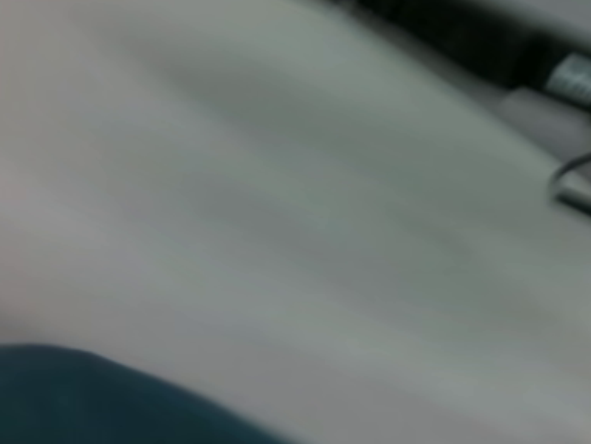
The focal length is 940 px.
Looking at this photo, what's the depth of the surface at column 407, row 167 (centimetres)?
62.4
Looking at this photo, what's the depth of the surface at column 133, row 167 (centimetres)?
48.8
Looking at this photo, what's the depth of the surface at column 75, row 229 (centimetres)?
44.1
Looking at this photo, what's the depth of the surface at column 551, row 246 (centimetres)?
65.4
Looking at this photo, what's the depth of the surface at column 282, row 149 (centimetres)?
56.6
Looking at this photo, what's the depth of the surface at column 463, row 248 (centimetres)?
59.6
